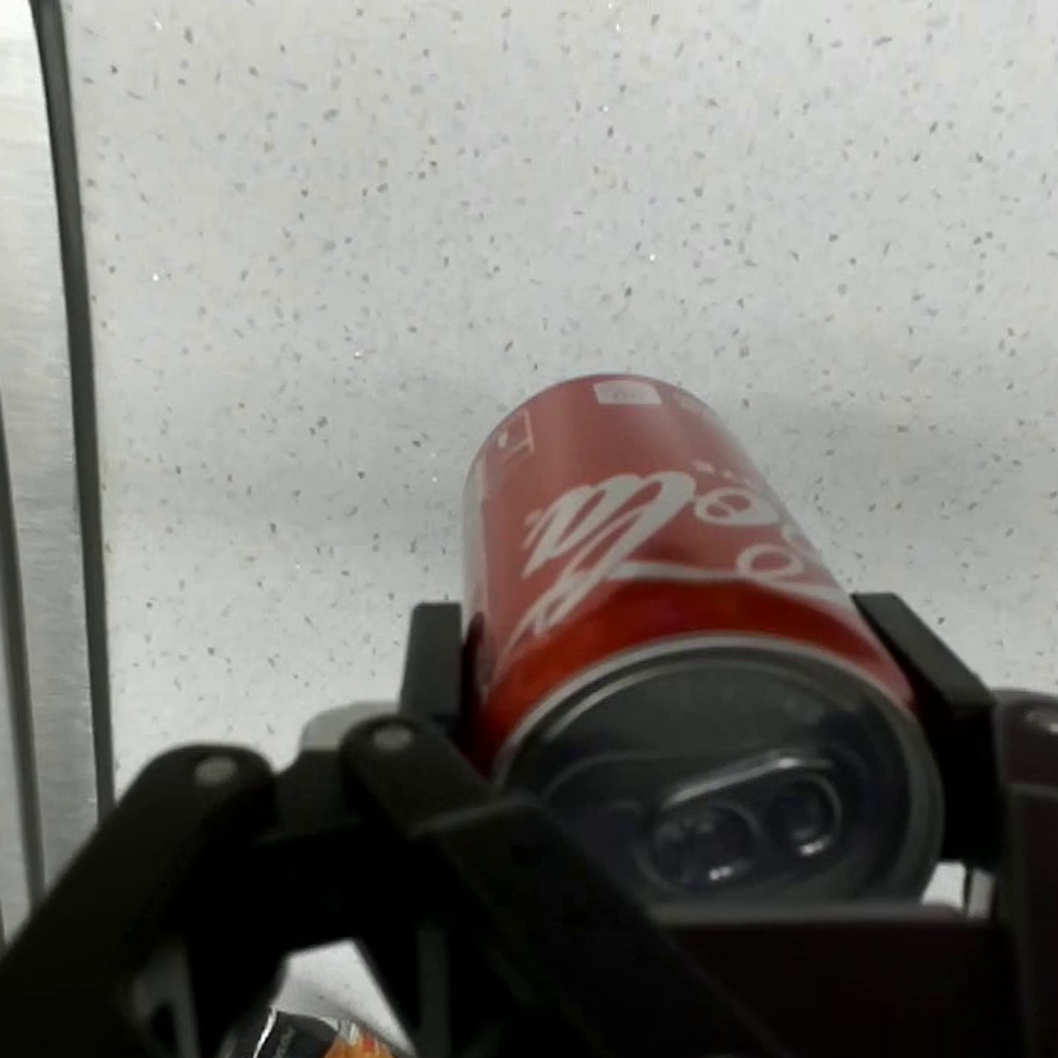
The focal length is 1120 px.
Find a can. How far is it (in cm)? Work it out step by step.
Pixel: (688, 702)
Edge pixels: (467, 640), (878, 640)
Size in pixels = 878 - 467 = 411 px
Real size ≈ 5.3 cm
Depth = focal length · real size / size in pixels = 1120 · 5.3 / 411 = 14.4 cm
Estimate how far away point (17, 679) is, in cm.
40.3
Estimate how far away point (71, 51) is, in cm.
31.9
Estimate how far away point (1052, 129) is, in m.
0.320
